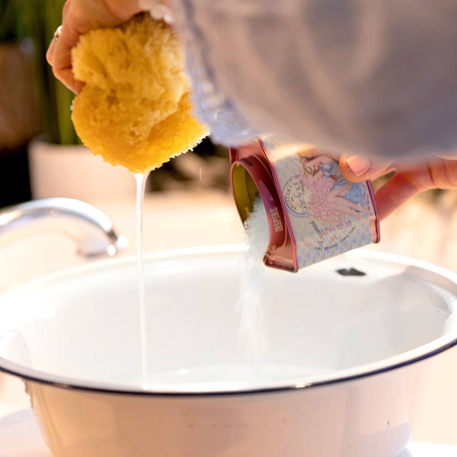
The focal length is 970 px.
Of the yellow sea sponge at 133,95 and the metal tin container, which one is farther from the camera?
The metal tin container
What's the minimum gripper opening that fits around the metal tin container? (in mm) Roughly is fine.
Roughly 95mm
70mm wide hole, the yellow sea sponge at 133,95 pass or not
Reply YES or NO.
NO
